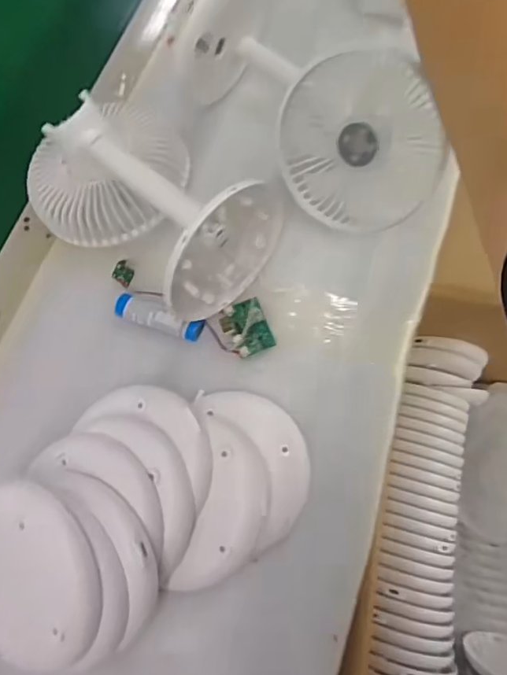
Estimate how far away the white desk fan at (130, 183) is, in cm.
37.4
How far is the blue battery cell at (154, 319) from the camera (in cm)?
38.6
